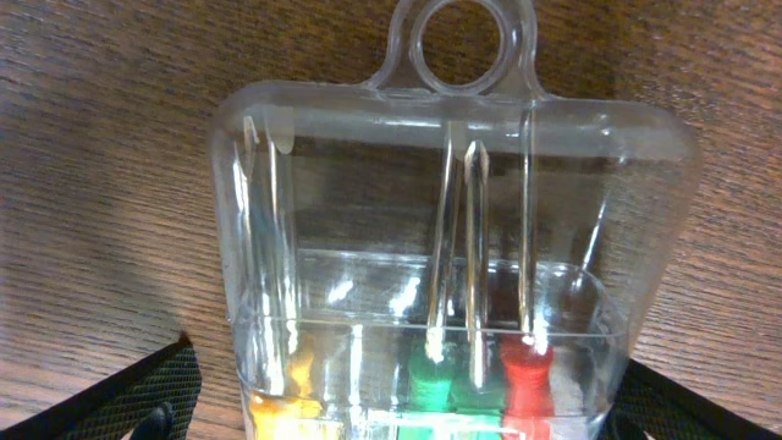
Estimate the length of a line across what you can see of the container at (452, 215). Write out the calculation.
True span ≈ 9.6 cm
Edges: (219, 219), (682, 219)
Span in the image = 682 - 219 = 463 px
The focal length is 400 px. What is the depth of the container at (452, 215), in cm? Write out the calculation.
Depth = focal length * true span / span in the image = 400 * 9.6 / 463 = 8.3 cm
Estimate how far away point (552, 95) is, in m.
0.072
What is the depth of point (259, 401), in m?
0.084
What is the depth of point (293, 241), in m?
0.079
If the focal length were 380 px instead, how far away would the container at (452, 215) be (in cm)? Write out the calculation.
Depth = focal length * true span / span in the image = 380 * 9.6 / 463 = 7.9 cm
